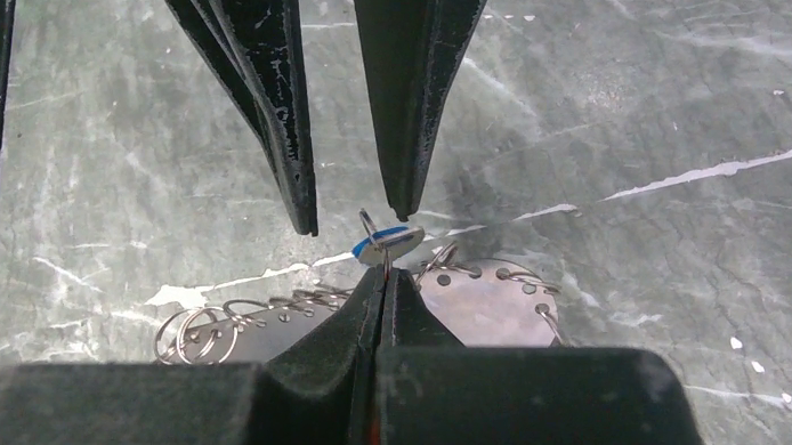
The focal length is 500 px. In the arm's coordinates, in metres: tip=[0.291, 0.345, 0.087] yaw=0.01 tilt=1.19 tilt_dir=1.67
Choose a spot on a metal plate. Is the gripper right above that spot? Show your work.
Metal plate: at (483, 306)
Where the gripper would land: (431, 312)
Offset right in the image ≈ 0.023 m
Offset up in the image ≈ 0.002 m
Image right, in the arm's axes = (cos(yaw), sin(yaw)) = (cos(0.01), sin(0.01)) = (1.000, 0.010)
Image up, in the arm's axes = (-sin(yaw), cos(yaw)) = (-0.010, 1.000)
Move = offset right × image right + offset up × image up = 0.023 × (1.000, 0.010) + 0.002 × (-0.010, 1.000) = (0.023, 0.002) m
Target = tip + move = (0.291, 0.345) + (0.023, 0.002) = (0.314, 0.347) m
Distance to move = √(0.023² + 0.002²) = 0.023 m
Lined up (within 0.02 m)? 0.023 ≥ 0.02, so no
